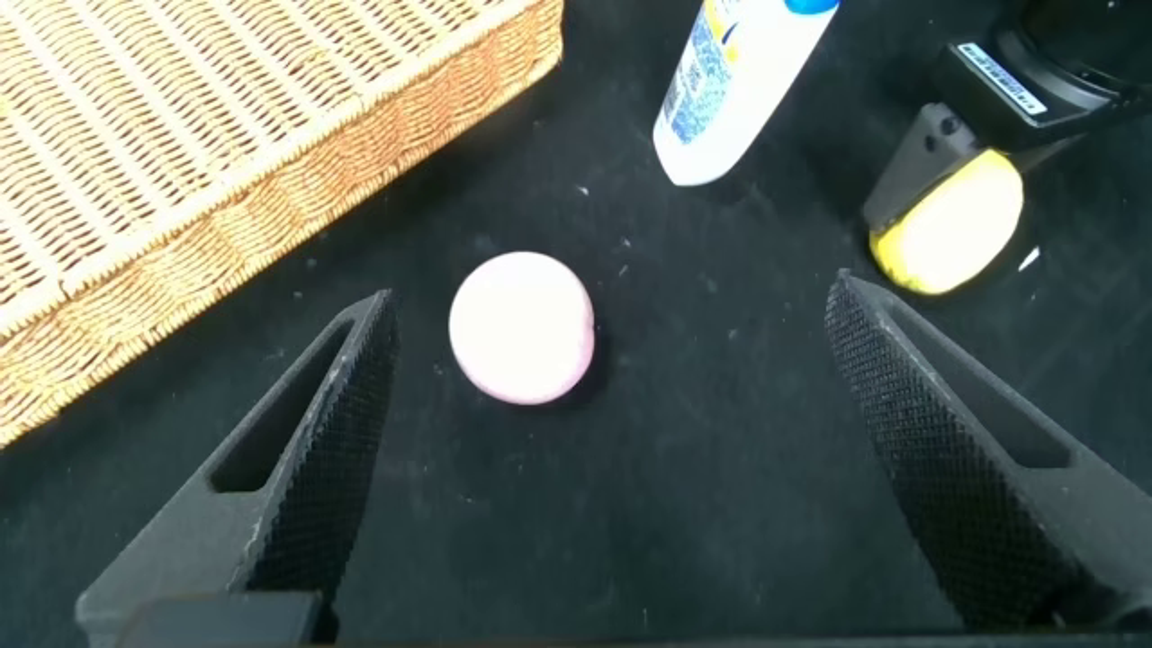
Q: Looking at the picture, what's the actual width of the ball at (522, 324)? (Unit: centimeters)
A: 6.4cm
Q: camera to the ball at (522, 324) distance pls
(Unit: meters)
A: 0.254m
